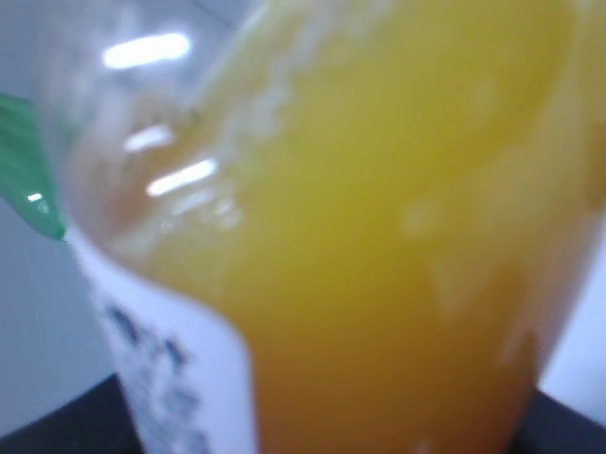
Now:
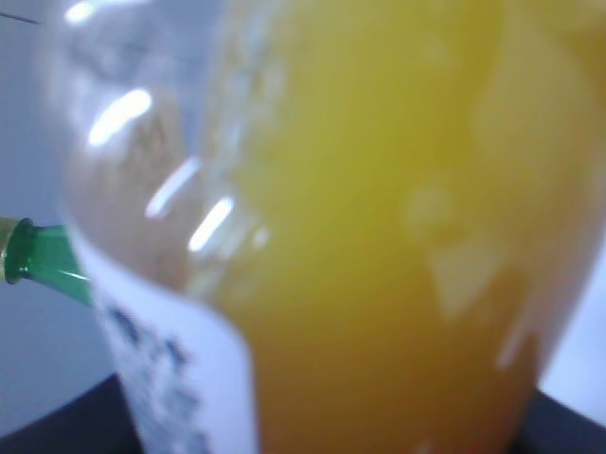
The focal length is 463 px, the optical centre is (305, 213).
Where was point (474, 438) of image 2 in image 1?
on the gripper
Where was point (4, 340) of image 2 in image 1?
out of view
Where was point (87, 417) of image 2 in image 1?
on the gripper
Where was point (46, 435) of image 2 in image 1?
on the gripper
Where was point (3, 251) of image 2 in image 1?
out of view
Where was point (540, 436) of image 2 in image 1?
on the gripper
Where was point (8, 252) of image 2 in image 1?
out of view
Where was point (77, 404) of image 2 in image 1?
on the gripper
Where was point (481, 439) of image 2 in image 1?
on the gripper
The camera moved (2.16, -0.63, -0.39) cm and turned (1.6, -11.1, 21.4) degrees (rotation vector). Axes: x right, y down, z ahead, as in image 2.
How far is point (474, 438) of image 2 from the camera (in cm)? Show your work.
Same point in image 1: it moves with the camera, so can't triangulate
Depth by eye ≈ 7.6 cm
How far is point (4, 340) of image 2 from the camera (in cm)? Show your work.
Same point in image 1: out of view, so can't triangulate
Depth by eye ≈ 27.0 cm
